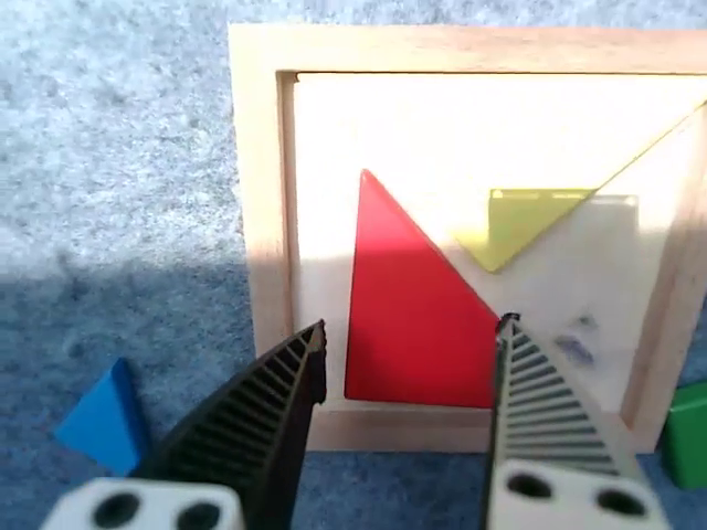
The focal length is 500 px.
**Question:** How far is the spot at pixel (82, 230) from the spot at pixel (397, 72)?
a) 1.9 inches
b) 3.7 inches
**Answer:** b)

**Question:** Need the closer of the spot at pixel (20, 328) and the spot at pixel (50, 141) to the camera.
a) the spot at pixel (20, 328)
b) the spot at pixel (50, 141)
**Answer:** b)

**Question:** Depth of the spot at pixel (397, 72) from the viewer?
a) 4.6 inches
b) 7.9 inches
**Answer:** a)

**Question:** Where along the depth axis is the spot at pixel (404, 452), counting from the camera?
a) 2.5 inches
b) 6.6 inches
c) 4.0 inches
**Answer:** b)

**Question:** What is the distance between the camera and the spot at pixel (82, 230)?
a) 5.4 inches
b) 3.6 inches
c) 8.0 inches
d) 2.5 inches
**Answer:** a)

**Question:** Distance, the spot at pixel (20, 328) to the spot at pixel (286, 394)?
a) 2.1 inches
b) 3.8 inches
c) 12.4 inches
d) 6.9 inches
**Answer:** b)

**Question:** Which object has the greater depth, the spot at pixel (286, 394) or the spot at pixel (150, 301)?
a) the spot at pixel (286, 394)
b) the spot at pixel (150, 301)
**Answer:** b)

